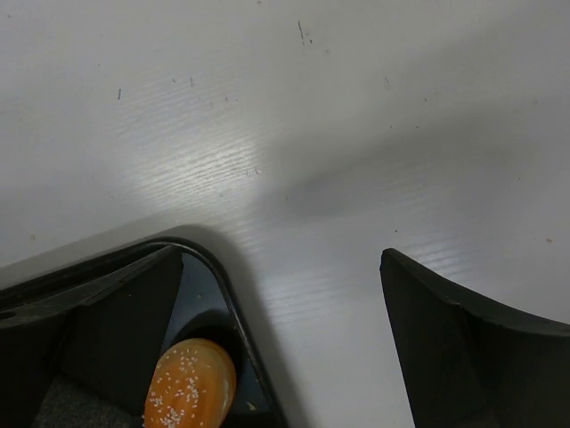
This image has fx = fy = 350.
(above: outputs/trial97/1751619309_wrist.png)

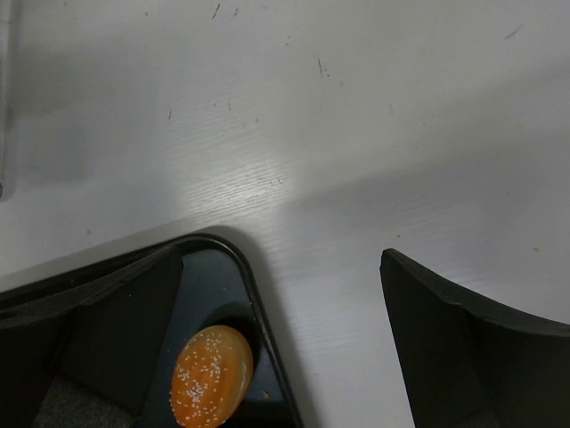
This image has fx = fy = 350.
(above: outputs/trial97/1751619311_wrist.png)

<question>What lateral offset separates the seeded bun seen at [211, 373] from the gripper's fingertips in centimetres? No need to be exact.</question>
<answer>left: 5</answer>
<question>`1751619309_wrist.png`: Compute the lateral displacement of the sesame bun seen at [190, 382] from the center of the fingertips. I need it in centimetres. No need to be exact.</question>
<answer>left: 5</answer>
